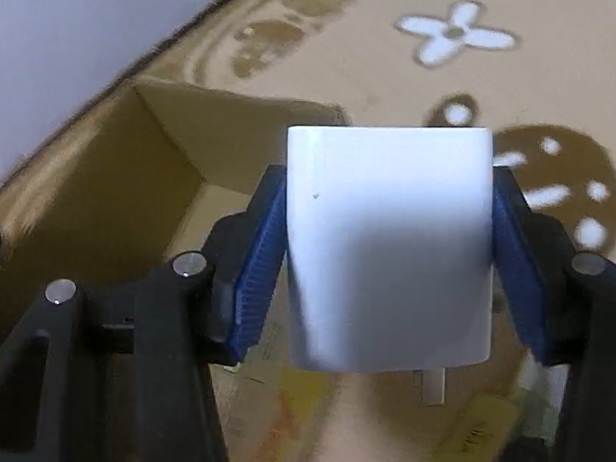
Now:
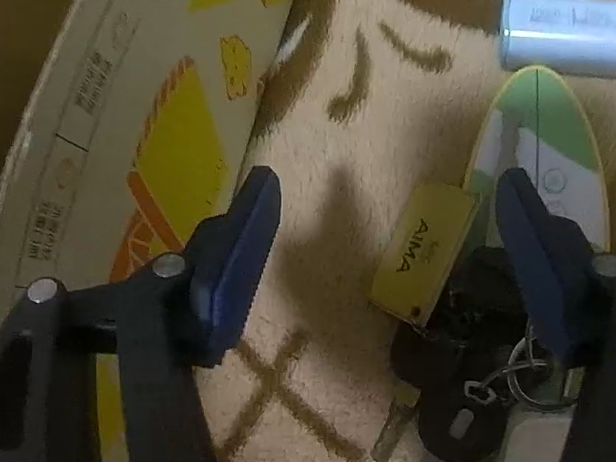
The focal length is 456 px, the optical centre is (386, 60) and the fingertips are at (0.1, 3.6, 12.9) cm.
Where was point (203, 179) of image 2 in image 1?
[300, 379]
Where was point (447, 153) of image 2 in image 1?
[497, 372]
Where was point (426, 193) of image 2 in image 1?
[481, 400]
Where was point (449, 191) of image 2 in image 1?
[498, 400]
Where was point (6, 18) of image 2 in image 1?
[117, 215]
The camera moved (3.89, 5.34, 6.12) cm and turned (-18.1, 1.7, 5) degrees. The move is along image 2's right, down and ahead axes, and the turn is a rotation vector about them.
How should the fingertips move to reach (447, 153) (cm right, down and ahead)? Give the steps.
In image 1: (497, 372)
Lens distortion: too large to triangulate
Depth by eye ~ 16.8 cm
Right of the camera = (x - centre x) * depth / focal length = (447 - 386) * 16.8 / 456 = 2.2 cm
Down from the camera = (y - centre y) * depth / focal length = (153 - 60) * 16.8 / 456 = 3.4 cm
Offset = (right, down, depth) - fingertips = (2.2, 3.4, 16.8) - (0.1, 3.6, 12.9) = (2.1, -0.2, 3.9) cm
Between the fingers? no
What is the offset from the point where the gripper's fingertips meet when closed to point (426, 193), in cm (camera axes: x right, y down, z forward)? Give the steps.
In image 1: (481, 400)
Lens distortion: too large to triangulate
Depth by eye ~ 15.9 cm
Right of the camera ~ 1.4 cm
Down from the camera ~ 4.8 cm
Offset = (right, down, depth) - fingertips = (1.4, 4.8, 15.9) - (0.1, 3.6, 12.9) = (1.3, 1.2, 3.0) cm
Between the fingers? no
